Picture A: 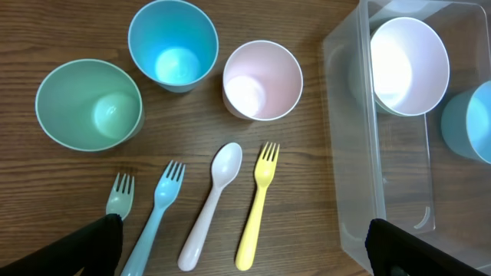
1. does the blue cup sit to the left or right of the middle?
right
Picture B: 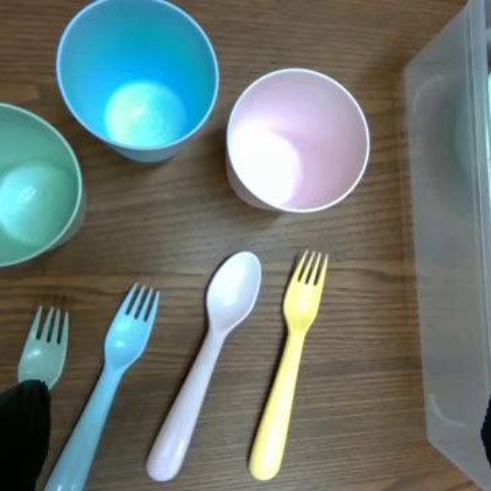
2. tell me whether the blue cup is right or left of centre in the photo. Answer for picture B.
left
